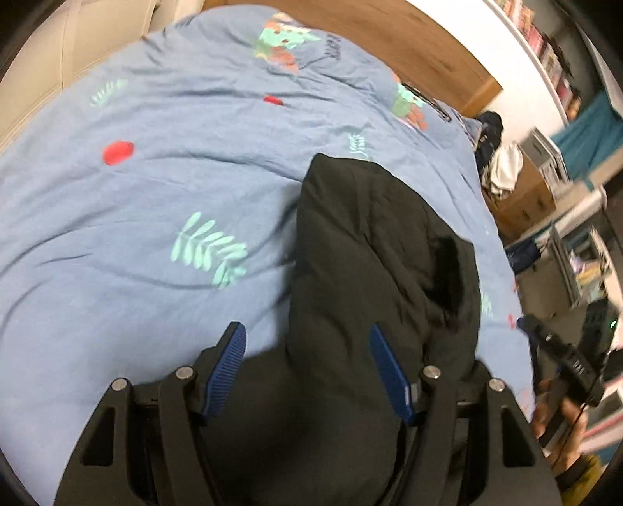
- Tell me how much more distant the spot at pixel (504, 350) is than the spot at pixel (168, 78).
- around 9.3 centimeters
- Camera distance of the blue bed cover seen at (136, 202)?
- around 20.1 centimeters
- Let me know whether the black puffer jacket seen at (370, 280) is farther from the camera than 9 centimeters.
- yep
